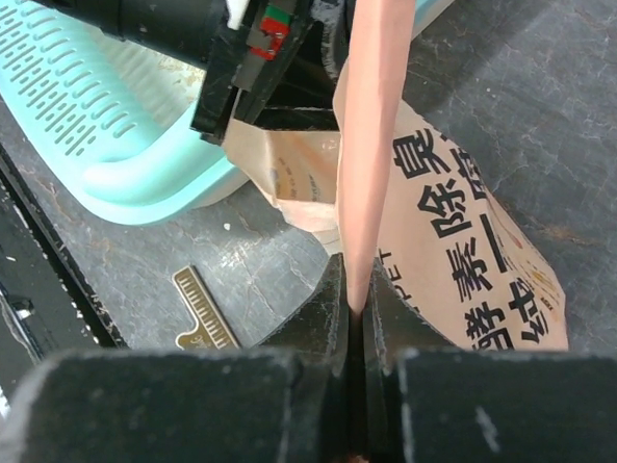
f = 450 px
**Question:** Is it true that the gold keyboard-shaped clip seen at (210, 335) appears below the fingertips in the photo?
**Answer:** Yes.

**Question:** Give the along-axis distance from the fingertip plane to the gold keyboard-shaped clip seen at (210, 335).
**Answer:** About 9.1 centimeters along the axis.

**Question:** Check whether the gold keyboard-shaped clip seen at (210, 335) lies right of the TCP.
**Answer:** no

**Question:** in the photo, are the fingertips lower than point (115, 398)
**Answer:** No.

